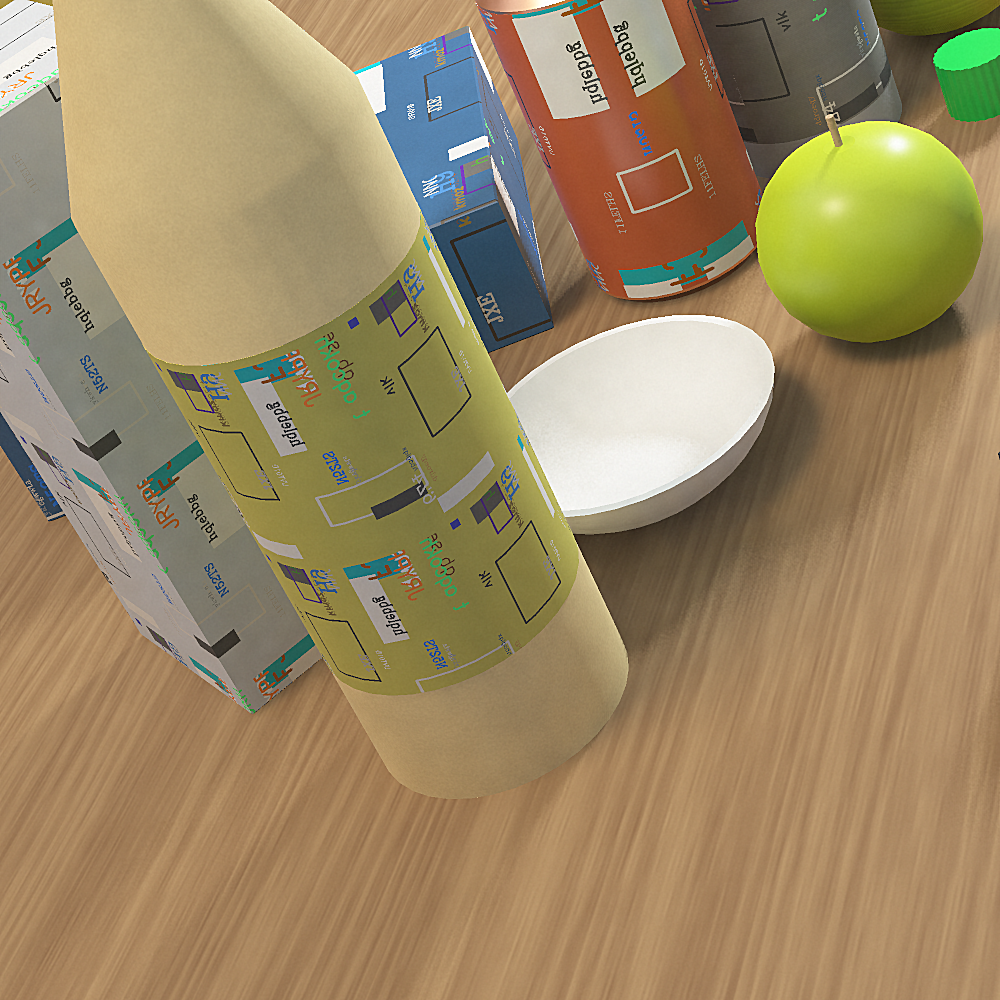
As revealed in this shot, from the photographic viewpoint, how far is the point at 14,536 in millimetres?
805

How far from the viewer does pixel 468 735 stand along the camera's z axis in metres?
0.580

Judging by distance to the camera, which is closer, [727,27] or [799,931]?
[799,931]

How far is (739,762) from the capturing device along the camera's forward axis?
566mm

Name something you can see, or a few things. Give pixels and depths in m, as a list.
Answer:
- bowl [645,417]: 0.700 m

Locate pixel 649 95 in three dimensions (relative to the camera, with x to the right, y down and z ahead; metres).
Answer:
(0.048, -0.131, 0.711)

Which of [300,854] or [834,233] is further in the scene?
[834,233]

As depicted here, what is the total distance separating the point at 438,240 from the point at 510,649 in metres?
0.223

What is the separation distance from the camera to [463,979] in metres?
0.543

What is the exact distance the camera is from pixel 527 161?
0.885 m

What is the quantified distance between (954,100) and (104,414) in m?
0.339

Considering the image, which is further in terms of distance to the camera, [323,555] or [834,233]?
[834,233]

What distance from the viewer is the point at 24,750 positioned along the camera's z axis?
69.4 cm

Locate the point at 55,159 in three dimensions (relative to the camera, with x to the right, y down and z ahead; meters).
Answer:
(-0.117, -0.089, 0.576)

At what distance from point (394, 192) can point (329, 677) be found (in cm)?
19.3

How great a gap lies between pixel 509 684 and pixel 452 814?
0.144 ft

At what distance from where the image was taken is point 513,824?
1.904ft

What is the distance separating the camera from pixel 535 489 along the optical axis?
570 mm
